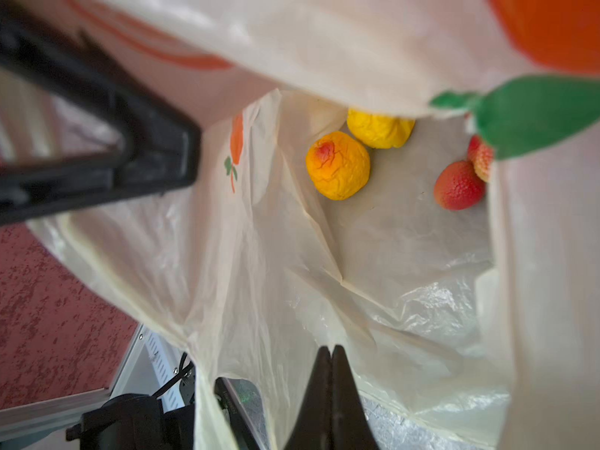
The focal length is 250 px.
What forward distance along the tool axis separates the fingertips from the yellow fruit at (337, 158)? Round it. Spell it out.
sixteen centimetres
What's the left-right and up-down distance between where the gripper is pointing and the yellow fruit at (337, 158)? Round it. Spell it out.
right by one centimetre, then up by three centimetres
